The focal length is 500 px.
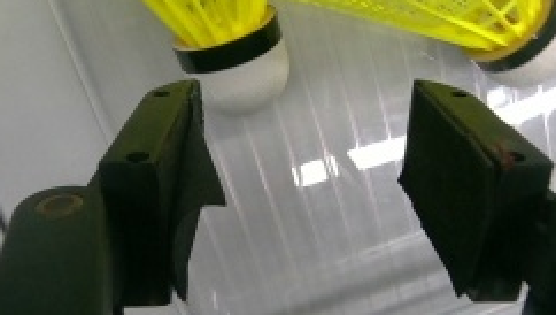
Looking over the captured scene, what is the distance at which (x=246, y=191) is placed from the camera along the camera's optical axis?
0.157m

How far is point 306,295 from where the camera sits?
171 millimetres

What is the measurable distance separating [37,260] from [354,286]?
0.413 feet

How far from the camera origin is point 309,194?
0.160 m

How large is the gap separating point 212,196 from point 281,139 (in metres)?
0.037

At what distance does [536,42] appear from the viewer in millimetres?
123

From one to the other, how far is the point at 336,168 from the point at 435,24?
5.6 cm

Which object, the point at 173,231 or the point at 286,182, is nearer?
the point at 173,231

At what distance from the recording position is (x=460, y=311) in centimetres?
18.2

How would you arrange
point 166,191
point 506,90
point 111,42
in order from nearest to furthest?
point 166,191 < point 111,42 < point 506,90

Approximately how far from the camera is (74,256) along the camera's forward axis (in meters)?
0.066

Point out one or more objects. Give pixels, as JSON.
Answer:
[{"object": "clear plastic tray", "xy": [311, 256]}]

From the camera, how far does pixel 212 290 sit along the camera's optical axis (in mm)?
165

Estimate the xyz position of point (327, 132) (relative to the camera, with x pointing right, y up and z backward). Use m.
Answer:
(0.015, 0.008, -0.155)

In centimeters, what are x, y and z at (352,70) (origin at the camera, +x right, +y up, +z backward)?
(2.3, 2.7, -15.1)

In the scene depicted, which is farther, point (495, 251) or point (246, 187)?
point (246, 187)

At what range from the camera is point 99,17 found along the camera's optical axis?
0.136 metres
